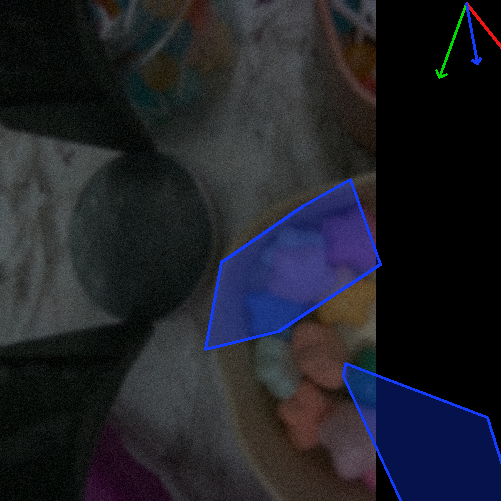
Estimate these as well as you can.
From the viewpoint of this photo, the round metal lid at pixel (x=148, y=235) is 13.9 centimetres away.
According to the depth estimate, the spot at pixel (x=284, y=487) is 9.4 centimetres from the camera.
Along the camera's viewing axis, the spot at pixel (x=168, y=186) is 13.6 centimetres out.
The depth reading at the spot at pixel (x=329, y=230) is 11.1 centimetres.
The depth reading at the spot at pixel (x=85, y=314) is 18.3 centimetres.
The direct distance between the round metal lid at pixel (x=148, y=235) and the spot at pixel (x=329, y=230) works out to 7.5 centimetres.
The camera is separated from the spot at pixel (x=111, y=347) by 11.1 centimetres.
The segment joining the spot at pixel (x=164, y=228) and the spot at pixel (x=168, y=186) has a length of 1.9 centimetres.
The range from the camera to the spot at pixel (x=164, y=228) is 13.6 centimetres.
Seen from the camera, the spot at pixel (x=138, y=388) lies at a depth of 16.6 centimetres.
